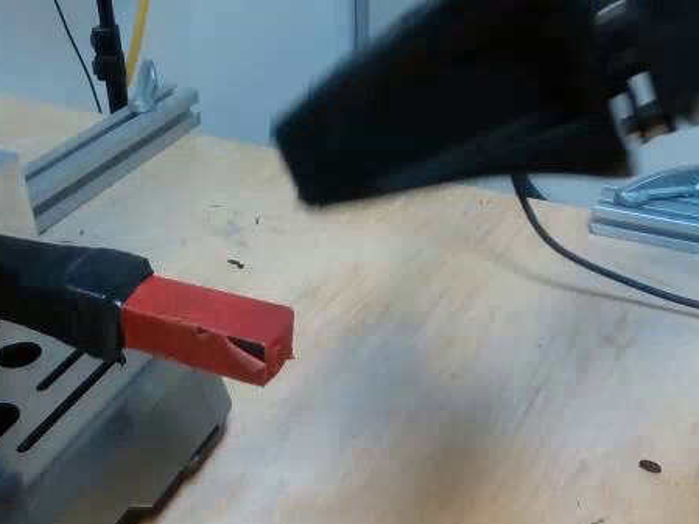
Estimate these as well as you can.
| the boxy steel espresso machine at (22, 426) depth (from camera) | 37.1 centimeters |
| depth at the pale wooden table at (489, 426) | 45.7 centimeters |
| distance camera to the dark holder handle at (14, 280) | 27.9 centimeters |
| distant one of the spot at pixel (142, 433), the spot at pixel (674, 59) | the spot at pixel (142, 433) |
| depth of the spot at pixel (175, 17) | 138.6 centimeters |
| the spot at pixel (517, 370) depth from viewpoint | 49.6 centimeters |
